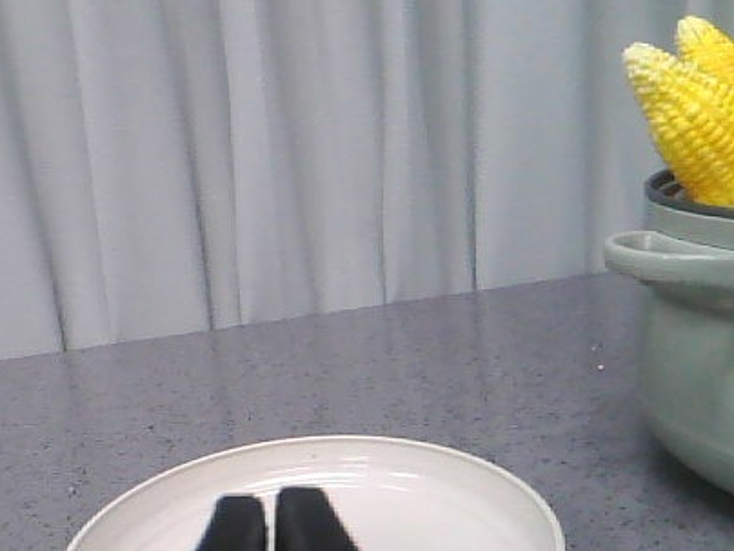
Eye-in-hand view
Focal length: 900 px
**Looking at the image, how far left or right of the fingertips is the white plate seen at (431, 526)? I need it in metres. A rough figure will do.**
Estimate: 0.08 m right.

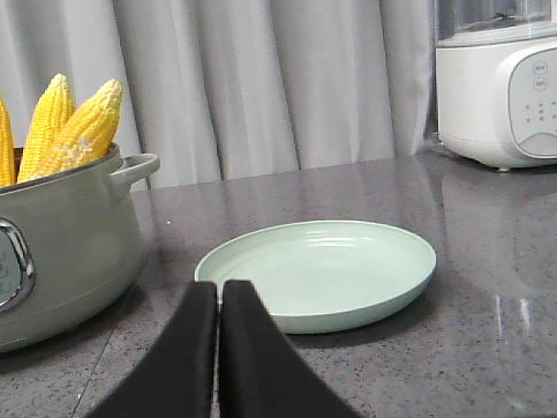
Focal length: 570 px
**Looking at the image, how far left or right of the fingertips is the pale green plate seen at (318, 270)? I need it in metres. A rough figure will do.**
Estimate: 0.09 m right.

